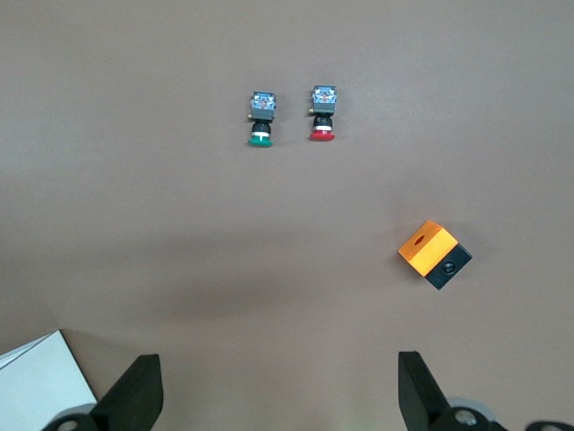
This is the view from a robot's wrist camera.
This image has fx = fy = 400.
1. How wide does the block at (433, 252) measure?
approximately 0.090 m
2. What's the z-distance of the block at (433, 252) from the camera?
approximately 0.586 m
